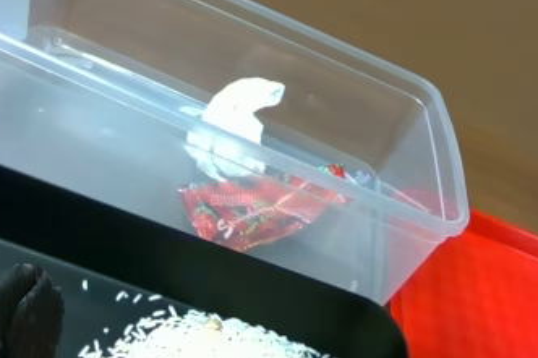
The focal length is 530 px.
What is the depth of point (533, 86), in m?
0.61
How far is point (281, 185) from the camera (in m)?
0.26
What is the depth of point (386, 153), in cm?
44.0
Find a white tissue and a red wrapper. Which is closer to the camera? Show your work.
White tissue: at (251, 94), depth: about 38.0 cm
Red wrapper: at (248, 213), depth: about 27.6 cm
Depths: 27.6 < 38.0
Answer: red wrapper
